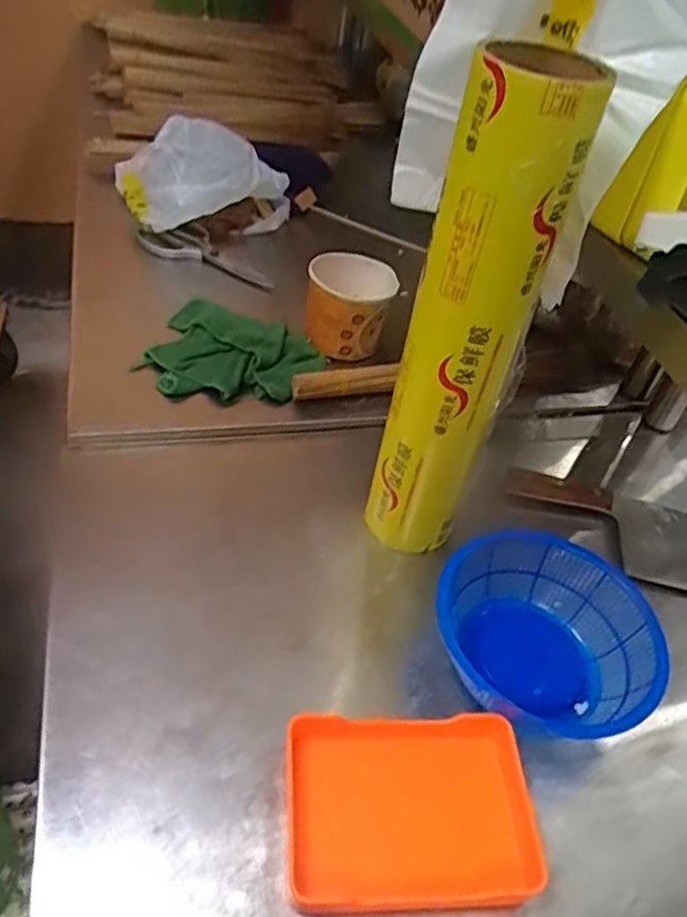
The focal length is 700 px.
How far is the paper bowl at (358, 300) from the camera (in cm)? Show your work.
Edges: (350, 253), (350, 363)
Actual span ≈ 13.3 cm
Apparent span = 363 − 253 = 110 px
Distance from the camera = focal length × actual span / apparent span = 700 × 13.3 / 110 = 84.6 cm
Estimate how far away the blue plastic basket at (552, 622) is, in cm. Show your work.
Edges: (439, 633), (664, 635)
Actual span ≈ 18.7 cm
Apparent span = √((664 − 439)² + (635 − 633)²) = 225 px
Distance from the camera = focal length × actual span / apparent span = 700 × 18.7 / 225 = 58.2 cm
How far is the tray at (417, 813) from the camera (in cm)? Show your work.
Edges: (286, 816), (536, 818)
Actual span ≈ 17.3 cm
Apparent span = √((536 − 286)² + (818 − 816)²) = 250 px
Distance from the camera = focal length × actual span / apparent span = 700 × 17.3 / 250 = 48.4 cm
